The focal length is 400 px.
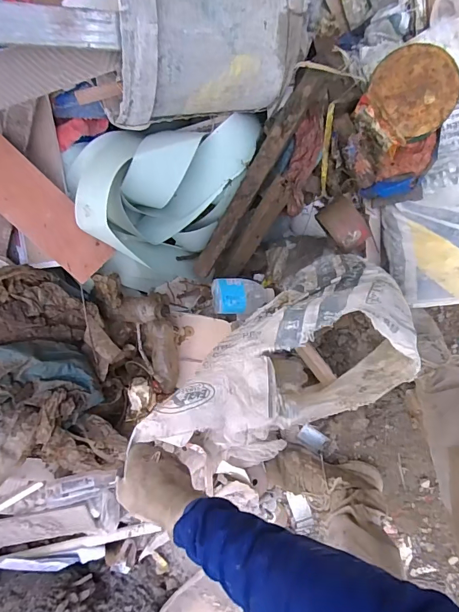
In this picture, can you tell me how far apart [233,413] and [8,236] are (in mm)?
591

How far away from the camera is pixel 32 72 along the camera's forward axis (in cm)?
58.8

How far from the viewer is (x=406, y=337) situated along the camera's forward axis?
0.496 metres

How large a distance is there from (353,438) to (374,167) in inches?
25.59

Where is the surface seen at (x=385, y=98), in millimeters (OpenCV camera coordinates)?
(303, -403, 769)

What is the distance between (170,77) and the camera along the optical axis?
64.3 cm

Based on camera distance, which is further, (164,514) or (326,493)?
(326,493)

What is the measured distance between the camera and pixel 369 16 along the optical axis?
0.880 metres

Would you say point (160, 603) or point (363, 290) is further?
point (160, 603)

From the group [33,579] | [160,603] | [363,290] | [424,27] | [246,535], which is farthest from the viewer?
[160,603]

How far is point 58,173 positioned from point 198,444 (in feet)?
2.233

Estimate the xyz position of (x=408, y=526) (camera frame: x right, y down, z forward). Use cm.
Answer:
(46.7, 57.5, 103.5)

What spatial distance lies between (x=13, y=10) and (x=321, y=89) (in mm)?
532

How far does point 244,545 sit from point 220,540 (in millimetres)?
27

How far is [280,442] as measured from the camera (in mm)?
955

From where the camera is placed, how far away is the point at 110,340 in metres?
0.850

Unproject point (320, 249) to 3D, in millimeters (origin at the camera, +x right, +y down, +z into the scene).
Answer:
(225, -139, 978)

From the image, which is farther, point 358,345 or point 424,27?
point 424,27

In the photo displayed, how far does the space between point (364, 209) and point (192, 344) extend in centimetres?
50.3

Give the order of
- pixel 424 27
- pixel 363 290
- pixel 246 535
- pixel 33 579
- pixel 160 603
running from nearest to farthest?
pixel 246 535
pixel 363 290
pixel 424 27
pixel 33 579
pixel 160 603

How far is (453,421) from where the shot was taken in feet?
2.203

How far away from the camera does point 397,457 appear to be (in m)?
1.015

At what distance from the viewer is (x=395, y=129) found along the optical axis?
747 mm
